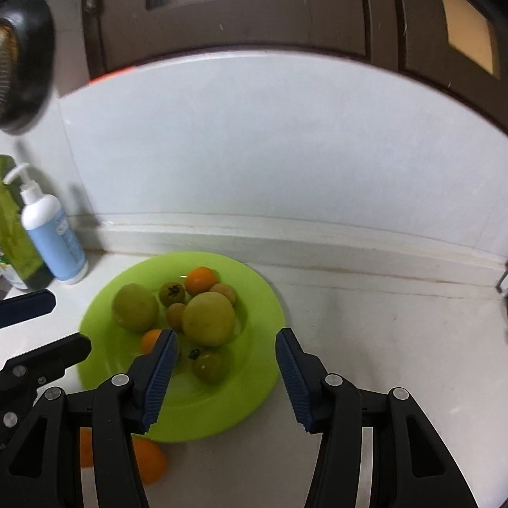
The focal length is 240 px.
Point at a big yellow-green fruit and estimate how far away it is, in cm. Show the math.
Location: (208, 318)
Edge pixels: (208, 292), (208, 346)
Span in pixels = 346 - 292 = 54 px
Real span: about 4.8 cm
Distance from the camera = focal length * real span / span in pixels = 240 * 4.8 / 54 = 21.3 cm
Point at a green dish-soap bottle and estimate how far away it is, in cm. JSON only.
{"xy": [32, 274], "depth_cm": 28.0}
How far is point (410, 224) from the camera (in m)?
0.23
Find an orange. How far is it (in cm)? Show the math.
Location: (202, 277)
Edge pixels: (184, 286), (215, 275)
Span in pixels = sqrt((215 - 184)^2 + (286 - 275)^2) = 33 px
Real span: about 3.6 cm
Distance from the camera = focal length * real span / span in pixels = 240 * 3.6 / 33 = 26.2 cm
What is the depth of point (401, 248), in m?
0.25
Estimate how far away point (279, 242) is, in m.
0.28
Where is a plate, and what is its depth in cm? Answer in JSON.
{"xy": [197, 410], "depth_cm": 17.8}
